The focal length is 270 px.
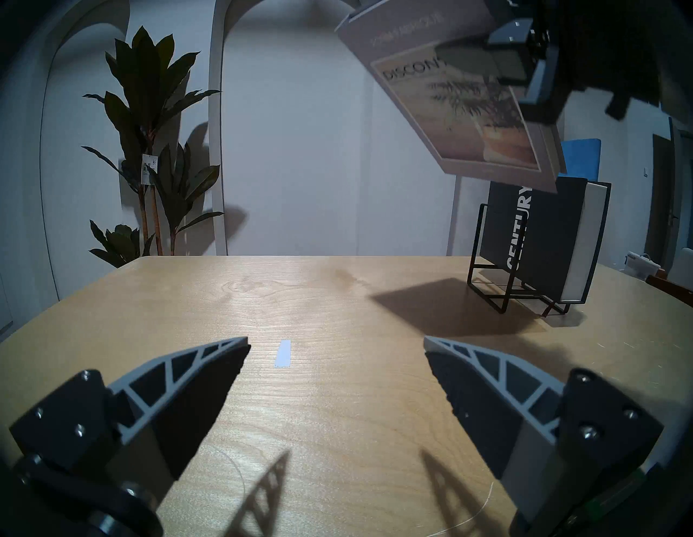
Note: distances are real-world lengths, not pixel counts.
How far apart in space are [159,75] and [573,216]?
1334 millimetres

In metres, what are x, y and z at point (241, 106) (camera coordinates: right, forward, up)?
(-0.538, 1.333, 0.867)

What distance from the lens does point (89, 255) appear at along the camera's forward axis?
1.418 metres

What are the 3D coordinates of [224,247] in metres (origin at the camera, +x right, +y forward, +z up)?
(-0.666, 1.483, 0.108)

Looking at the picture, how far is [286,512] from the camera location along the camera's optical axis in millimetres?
119

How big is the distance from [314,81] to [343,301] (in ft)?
4.736

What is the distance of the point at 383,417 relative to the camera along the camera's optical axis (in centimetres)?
18.5

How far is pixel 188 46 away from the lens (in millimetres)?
1038

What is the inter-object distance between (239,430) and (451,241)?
1.770 m

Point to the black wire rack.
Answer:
[499,285]

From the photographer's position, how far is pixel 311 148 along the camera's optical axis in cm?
144.6

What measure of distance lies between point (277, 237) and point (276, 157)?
0.454 meters

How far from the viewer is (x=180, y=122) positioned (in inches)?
44.94

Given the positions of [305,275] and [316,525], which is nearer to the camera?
[316,525]

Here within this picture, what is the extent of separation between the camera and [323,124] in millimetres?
1417

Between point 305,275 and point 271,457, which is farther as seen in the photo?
point 305,275

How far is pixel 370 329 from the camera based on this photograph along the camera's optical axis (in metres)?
0.305

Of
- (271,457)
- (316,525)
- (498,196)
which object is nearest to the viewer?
(316,525)
